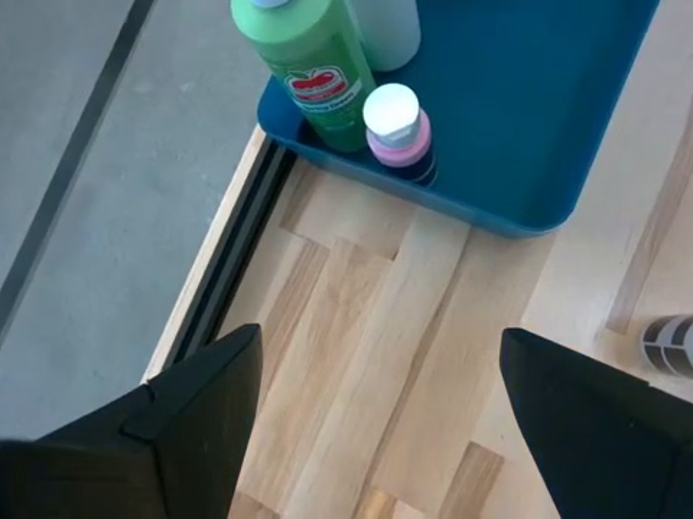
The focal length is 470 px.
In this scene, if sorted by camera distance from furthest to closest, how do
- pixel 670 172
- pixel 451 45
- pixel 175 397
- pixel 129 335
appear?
1. pixel 129 335
2. pixel 451 45
3. pixel 670 172
4. pixel 175 397

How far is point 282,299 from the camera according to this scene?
0.328m

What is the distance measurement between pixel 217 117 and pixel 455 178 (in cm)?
117.3

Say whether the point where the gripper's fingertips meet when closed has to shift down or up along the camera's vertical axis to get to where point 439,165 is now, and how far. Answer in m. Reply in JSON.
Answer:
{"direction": "up", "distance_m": 0.084}

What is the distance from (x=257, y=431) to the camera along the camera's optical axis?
318mm

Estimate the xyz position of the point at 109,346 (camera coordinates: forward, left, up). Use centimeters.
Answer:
(131.1, 67.5, -24.8)

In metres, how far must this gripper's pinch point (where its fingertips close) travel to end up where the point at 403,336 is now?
0.199

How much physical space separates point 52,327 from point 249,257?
1324 mm

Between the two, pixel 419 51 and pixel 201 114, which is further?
pixel 201 114

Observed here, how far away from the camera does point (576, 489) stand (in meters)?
0.079

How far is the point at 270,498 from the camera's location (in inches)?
12.14

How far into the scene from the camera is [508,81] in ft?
1.031

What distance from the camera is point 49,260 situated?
1.407m

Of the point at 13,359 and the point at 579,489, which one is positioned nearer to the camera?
the point at 579,489

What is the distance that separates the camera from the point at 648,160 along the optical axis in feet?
0.938

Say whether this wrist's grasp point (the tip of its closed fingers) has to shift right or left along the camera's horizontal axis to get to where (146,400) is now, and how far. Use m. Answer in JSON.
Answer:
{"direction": "left", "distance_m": 0.039}

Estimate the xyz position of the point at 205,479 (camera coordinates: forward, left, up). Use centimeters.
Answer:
(7.4, 2.3, -3.6)

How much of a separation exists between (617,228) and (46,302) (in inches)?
60.68

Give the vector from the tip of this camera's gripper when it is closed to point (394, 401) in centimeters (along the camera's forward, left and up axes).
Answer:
(19.0, -2.2, -7.1)

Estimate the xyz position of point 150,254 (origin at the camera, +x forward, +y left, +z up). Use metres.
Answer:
(1.324, 0.558, 0.015)

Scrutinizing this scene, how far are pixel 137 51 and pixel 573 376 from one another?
167.3cm

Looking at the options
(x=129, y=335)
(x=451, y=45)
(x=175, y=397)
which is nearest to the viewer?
(x=175, y=397)

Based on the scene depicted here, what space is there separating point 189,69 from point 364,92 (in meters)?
1.303

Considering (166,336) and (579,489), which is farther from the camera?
(166,336)

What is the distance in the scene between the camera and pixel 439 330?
30.0cm

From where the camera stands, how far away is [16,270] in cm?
143.2

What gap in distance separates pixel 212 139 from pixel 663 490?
1.392 meters
